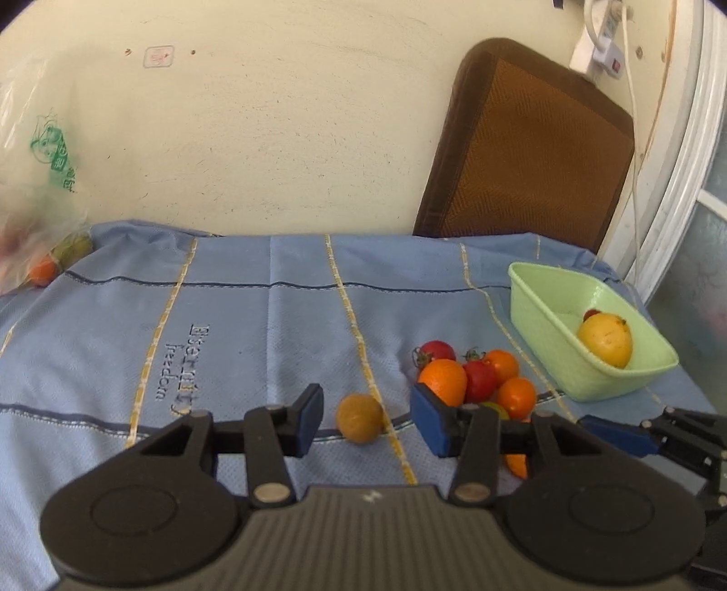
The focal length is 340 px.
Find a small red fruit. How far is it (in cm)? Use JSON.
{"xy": [435, 349], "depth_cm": 23.0}
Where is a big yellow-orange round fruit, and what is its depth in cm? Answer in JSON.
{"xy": [445, 376], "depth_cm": 19.8}
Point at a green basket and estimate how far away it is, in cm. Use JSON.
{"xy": [541, 321], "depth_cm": 26.6}
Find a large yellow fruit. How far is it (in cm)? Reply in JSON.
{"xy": [604, 333], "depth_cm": 25.4}
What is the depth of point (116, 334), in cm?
20.2
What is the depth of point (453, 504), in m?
0.058
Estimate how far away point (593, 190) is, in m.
0.429
